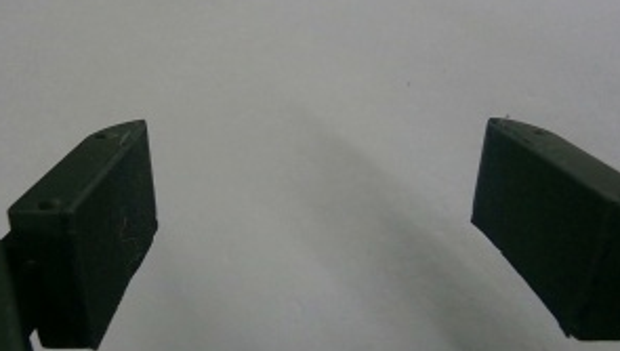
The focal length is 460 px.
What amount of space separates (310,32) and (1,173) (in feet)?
0.514

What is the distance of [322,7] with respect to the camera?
198 mm

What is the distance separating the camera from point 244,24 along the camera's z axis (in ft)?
0.673

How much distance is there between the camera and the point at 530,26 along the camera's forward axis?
169 millimetres

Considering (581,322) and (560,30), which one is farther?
(560,30)

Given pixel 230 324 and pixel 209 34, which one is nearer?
pixel 230 324

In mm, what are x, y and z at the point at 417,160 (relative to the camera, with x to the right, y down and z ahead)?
(36, -5, 156)

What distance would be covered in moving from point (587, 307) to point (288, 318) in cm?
8.7

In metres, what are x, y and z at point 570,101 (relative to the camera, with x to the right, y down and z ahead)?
(0.084, -0.024, 0.152)

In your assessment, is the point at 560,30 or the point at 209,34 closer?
the point at 560,30

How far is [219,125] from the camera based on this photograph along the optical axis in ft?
0.604

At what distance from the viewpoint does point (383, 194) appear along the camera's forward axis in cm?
15.4

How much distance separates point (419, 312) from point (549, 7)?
121 mm

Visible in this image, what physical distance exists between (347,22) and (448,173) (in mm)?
80

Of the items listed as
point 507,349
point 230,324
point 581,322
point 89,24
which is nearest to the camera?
point 581,322

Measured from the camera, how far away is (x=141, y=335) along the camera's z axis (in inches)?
6.06

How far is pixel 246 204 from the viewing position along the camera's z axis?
16.5 cm

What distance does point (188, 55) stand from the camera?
0.206 meters

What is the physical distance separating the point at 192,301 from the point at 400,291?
0.226 feet

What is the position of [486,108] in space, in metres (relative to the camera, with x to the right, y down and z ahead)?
(0.060, -0.023, 0.159)

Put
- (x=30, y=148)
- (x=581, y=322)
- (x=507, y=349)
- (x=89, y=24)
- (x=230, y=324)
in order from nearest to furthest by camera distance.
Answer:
1. (x=581, y=322)
2. (x=507, y=349)
3. (x=230, y=324)
4. (x=30, y=148)
5. (x=89, y=24)

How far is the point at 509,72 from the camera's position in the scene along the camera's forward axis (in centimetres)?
16.3

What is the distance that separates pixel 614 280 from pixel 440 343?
6.5 centimetres
